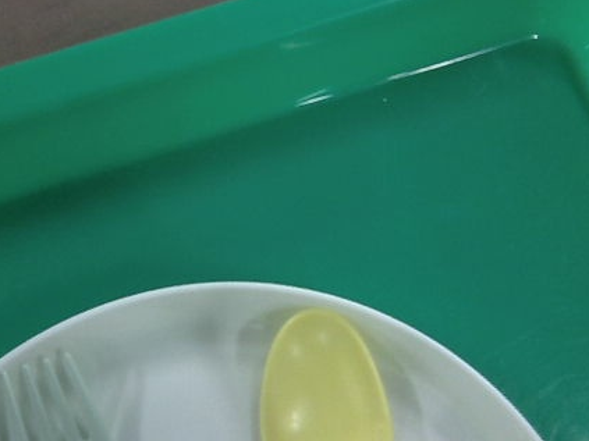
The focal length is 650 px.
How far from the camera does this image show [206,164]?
0.18 m

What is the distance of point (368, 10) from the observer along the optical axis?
0.16 meters

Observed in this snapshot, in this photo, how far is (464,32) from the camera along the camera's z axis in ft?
0.61

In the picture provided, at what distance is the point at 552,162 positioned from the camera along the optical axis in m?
0.19

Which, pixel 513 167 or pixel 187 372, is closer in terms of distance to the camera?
pixel 187 372

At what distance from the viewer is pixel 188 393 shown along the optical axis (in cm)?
16.9

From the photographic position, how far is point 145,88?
6.16 inches

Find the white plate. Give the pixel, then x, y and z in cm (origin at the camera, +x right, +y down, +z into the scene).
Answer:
(469, 440), at (4.6, 5.7, 17.2)

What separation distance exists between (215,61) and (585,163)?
0.371ft

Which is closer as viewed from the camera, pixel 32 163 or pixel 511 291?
pixel 32 163

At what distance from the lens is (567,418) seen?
0.18 m

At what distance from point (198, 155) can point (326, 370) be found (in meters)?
0.07

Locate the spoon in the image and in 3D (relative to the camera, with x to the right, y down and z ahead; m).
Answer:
(327, 429), at (0.008, 0.052, 0.161)

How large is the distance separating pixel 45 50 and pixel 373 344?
12.5 centimetres

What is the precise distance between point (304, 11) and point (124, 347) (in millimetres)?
96

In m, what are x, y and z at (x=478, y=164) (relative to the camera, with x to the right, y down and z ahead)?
(0.053, -0.016, 0.191)

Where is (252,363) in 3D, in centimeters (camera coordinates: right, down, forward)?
(-1.1, 3.8, 17.1)

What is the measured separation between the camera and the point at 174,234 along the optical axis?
0.18 meters
